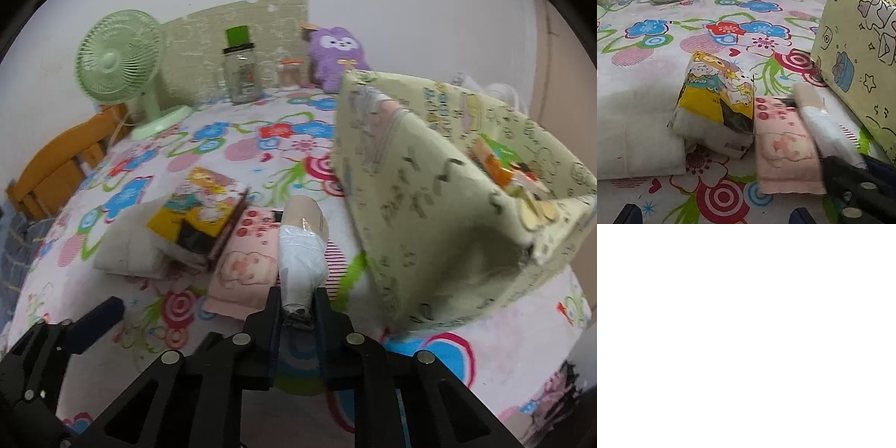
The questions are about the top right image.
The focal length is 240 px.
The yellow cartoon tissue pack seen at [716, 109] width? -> 4.8 cm
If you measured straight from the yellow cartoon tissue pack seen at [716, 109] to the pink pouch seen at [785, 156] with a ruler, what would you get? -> 5.0 cm
